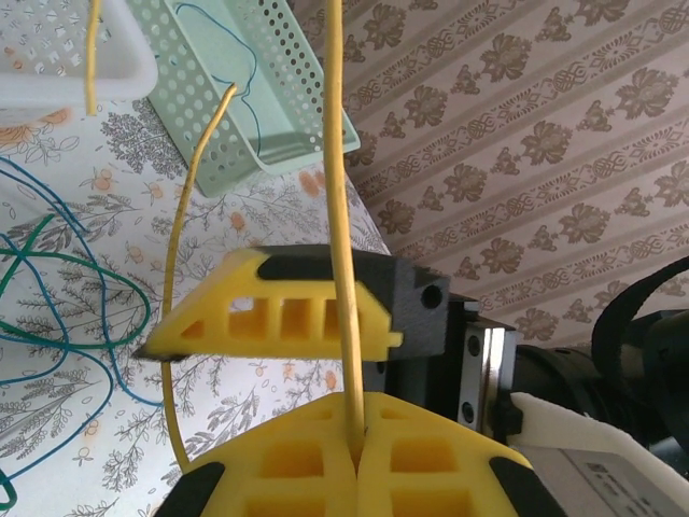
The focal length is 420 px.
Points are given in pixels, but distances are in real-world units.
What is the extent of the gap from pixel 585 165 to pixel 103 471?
0.68m

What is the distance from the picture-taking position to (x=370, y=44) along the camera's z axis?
677 millimetres

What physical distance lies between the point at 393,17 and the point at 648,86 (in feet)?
1.23

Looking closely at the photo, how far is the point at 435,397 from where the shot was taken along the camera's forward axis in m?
0.14

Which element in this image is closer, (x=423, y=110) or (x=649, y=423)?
(x=649, y=423)

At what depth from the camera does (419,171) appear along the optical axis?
2.353ft

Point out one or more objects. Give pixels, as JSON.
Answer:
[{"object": "yellow cable", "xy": [342, 215]}]

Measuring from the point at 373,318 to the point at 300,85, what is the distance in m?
0.55

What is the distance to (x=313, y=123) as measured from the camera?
23.60 inches

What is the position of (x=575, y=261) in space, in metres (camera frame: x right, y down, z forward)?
(0.368, 0.003, 0.675)

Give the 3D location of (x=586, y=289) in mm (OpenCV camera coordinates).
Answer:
(392, 49, 685)

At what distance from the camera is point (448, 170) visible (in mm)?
698

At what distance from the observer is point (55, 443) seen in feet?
0.80

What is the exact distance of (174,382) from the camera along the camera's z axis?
0.32 metres

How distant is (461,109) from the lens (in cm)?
65.9

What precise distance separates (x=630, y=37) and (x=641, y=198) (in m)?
0.22

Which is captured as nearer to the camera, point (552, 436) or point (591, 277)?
point (552, 436)

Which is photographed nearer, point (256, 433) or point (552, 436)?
point (256, 433)
